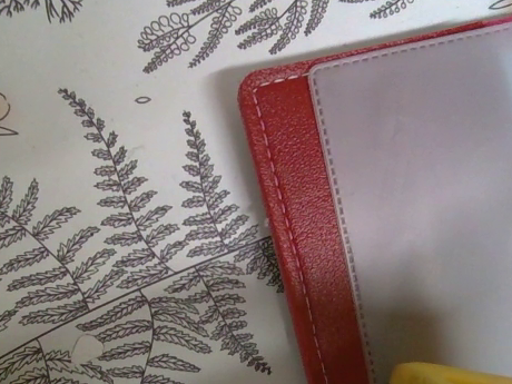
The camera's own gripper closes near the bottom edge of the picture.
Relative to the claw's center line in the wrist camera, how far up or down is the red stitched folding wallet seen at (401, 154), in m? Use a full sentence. In the eye-in-hand camera, the up/down gap between the gripper's aim and the red stitched folding wallet seen at (401, 154) is 0.044 m up.
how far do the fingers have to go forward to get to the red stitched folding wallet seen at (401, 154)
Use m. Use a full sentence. Depth-wise, along the approach, the red stitched folding wallet seen at (401, 154) lies in front of the fingers by 0.021 m.
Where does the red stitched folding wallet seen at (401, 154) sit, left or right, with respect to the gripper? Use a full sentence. Relative to my fingers, the red stitched folding wallet seen at (401, 154) is on my right.
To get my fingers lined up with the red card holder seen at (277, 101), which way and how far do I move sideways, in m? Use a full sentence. With respect to the gripper tips, the lateral displacement of the red card holder seen at (277, 101) is 0.015 m right.
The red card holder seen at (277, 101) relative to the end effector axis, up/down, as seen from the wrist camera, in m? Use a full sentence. Aligning the fingers with the red card holder seen at (277, 101), as seen in the wrist camera, takes a vertical move of 0.055 m up.
